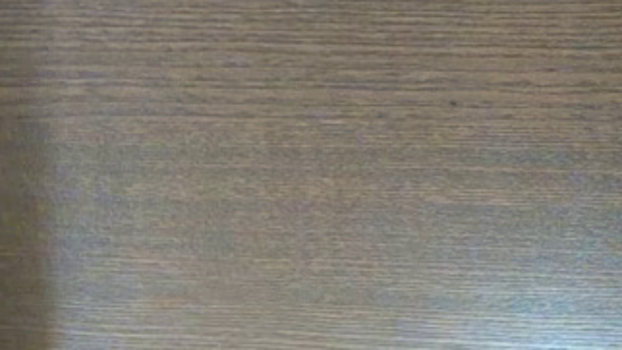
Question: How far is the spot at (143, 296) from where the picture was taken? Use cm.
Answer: Roughly 30.0 centimeters.

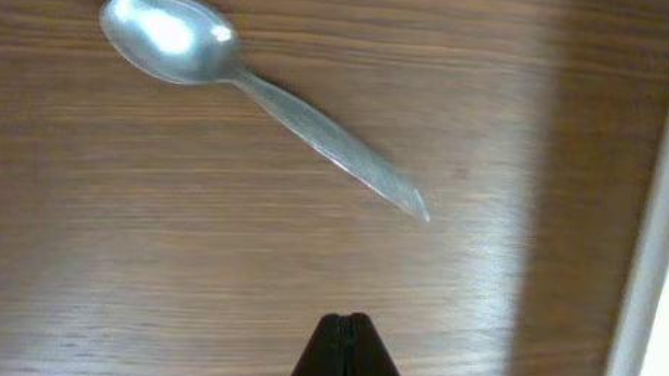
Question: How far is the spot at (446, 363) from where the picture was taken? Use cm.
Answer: Roughly 24.5 centimeters.

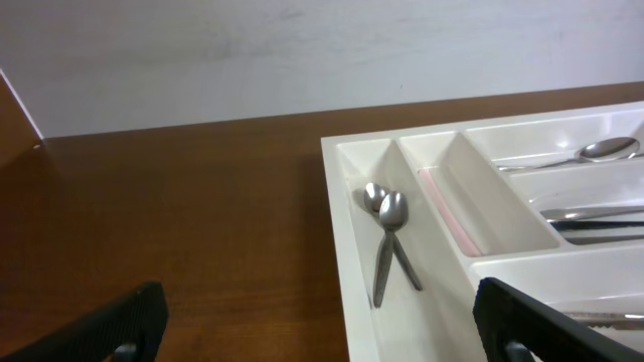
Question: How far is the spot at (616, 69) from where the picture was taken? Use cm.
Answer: Roughly 59.3 centimeters.

